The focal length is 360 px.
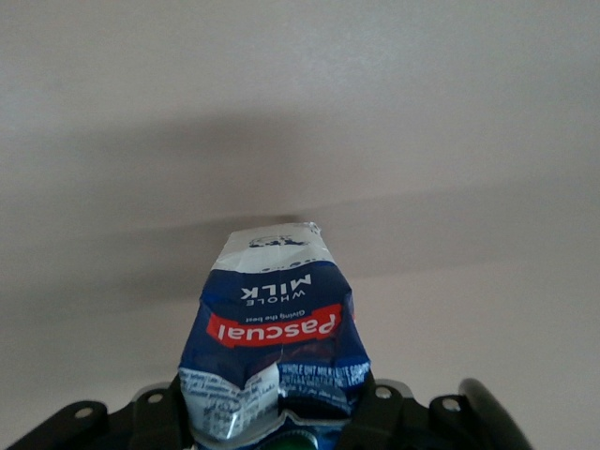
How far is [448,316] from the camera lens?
390mm

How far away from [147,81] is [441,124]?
252 mm

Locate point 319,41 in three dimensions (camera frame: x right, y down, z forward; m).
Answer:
(0.014, -0.149, 0.291)

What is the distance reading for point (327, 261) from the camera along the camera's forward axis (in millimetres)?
186

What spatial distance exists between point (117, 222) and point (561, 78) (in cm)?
41.4

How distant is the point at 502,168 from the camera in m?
0.336

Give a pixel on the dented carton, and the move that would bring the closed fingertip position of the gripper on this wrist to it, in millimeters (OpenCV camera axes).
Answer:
(277, 318), offset (1, -25, -26)

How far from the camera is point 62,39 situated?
28.0 cm

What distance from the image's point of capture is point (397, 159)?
328 mm

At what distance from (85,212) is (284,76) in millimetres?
216

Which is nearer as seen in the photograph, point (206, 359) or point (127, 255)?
point (206, 359)

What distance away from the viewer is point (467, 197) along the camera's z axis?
344mm

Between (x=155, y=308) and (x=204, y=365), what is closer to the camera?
(x=204, y=365)

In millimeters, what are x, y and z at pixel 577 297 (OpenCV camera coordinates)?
(300, 78, 391)

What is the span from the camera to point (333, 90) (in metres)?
0.304

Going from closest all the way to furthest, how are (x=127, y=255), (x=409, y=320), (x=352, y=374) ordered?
(x=352, y=374) → (x=127, y=255) → (x=409, y=320)

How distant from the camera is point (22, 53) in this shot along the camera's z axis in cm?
28.3

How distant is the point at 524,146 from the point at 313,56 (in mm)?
208
